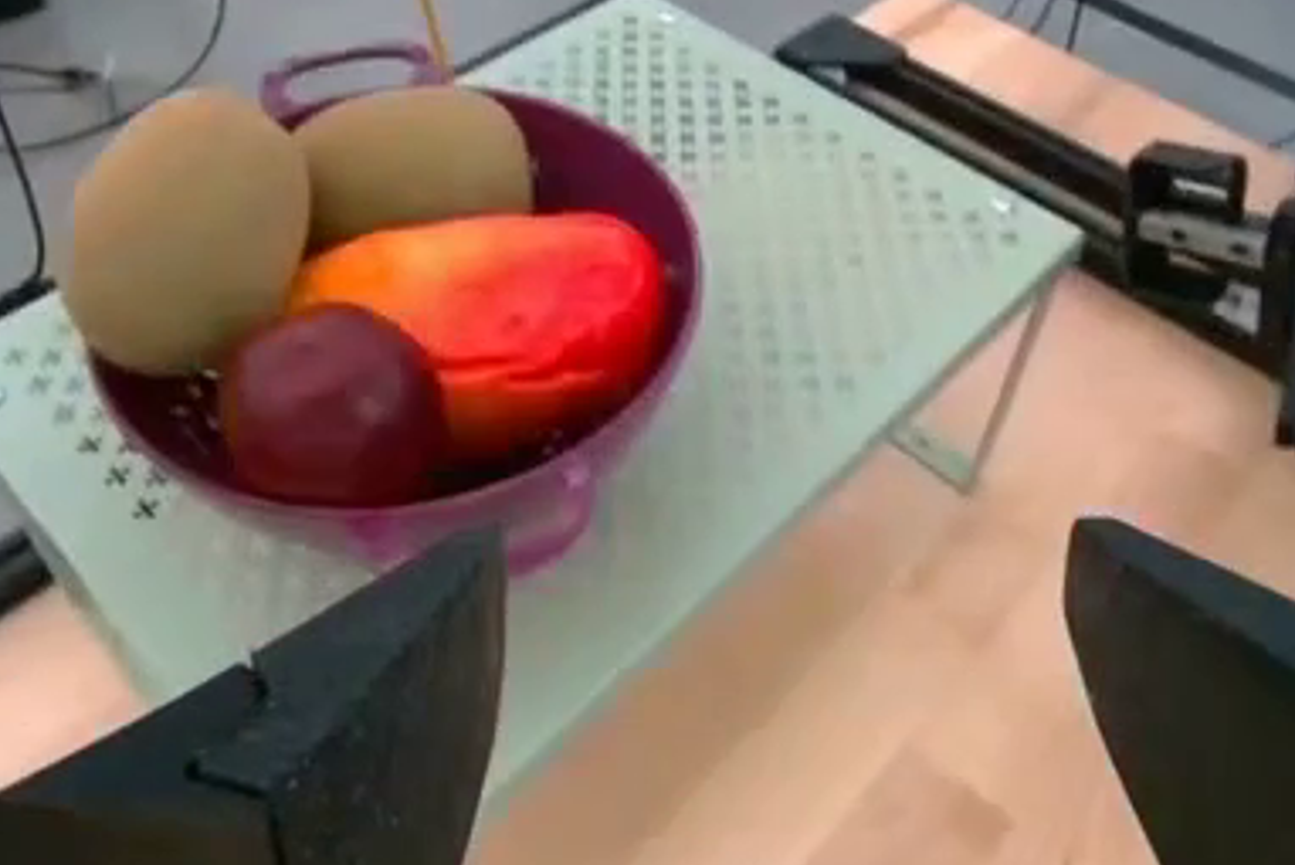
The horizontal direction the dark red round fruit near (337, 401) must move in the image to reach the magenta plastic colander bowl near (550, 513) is right.
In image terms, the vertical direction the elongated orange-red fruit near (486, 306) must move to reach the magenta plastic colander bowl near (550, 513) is down.
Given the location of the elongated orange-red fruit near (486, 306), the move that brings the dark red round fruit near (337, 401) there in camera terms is 2.4 cm right, 2.2 cm up and 4.1 cm forward.
